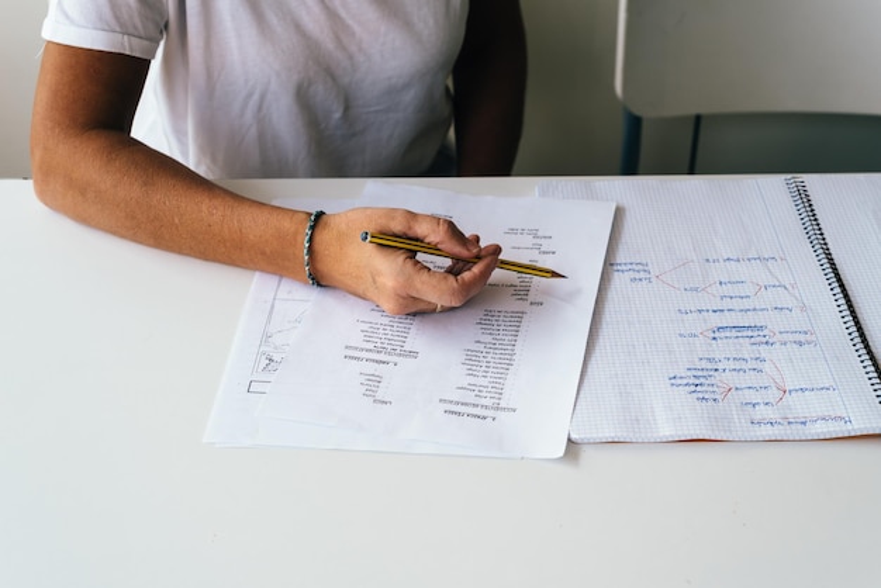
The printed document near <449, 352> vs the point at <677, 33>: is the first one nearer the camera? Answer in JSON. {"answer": true}
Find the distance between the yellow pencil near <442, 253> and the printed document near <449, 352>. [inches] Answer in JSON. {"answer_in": 2.8}
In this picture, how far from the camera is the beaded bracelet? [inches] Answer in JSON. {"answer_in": 40.3}
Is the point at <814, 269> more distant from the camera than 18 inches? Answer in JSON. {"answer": true}
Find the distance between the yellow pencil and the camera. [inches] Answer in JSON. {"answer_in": 38.9}
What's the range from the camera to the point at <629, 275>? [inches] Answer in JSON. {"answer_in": 40.6}
